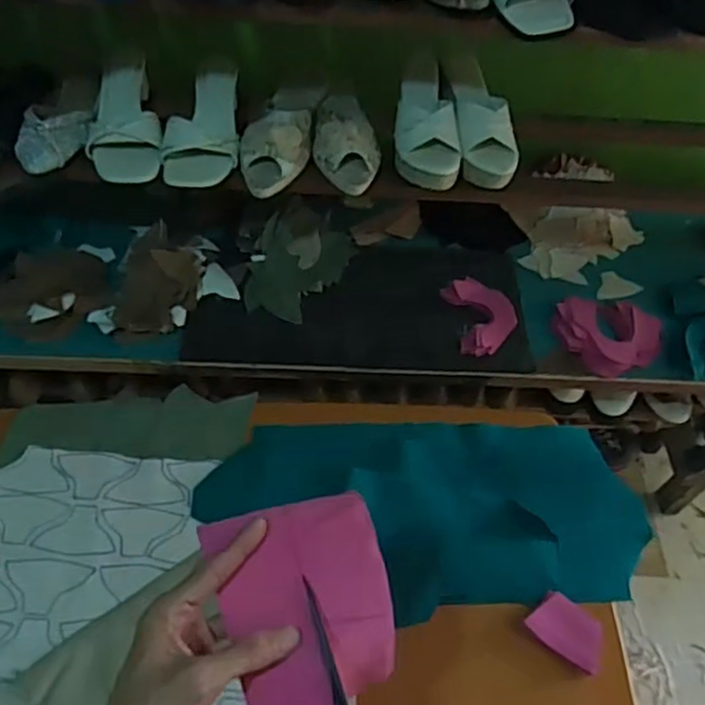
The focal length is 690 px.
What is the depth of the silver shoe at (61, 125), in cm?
92.3
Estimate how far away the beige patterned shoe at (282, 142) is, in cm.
93.6
